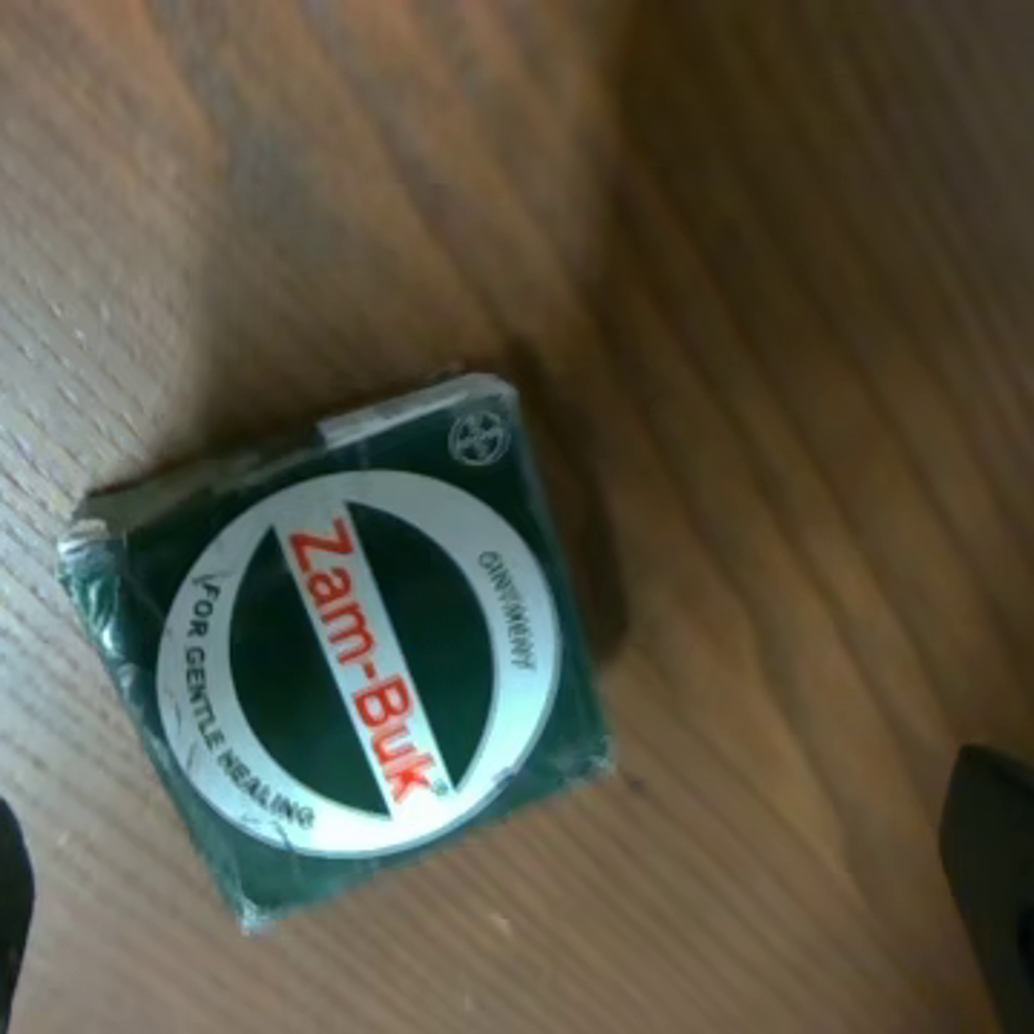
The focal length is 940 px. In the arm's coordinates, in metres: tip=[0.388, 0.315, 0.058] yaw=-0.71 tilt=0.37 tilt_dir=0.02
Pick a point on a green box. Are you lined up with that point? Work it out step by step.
Green box: pixel (323, 593)
Spot straight below the gripper: (390, 728)
Offset right in the image ≈ -0.008 m
Offset up in the image ≈ 0.020 m
Image right, in the arm's axes = (cos(yaw), sin(yaw)) = (cos(-0.71), sin(-0.71)) = (0.758, -0.652)
Image up, in the arm's axes = (-sin(yaw), cos(yaw)) = (0.652, 0.758)
Move = offset right * image right + offset up * image up = -0.008 * (0.758, -0.652) + 0.020 * (0.652, 0.758) = (0.007, 0.020) m
Goal = tip + move = (0.388, 0.315) + (0.007, 0.020) = (0.395, 0.335) m
Length of the move = sqrt(0.007^2 + 0.020^2) = 0.021 m
Lined up (within 0.02 m)? 0.021 >= 0.02, so no
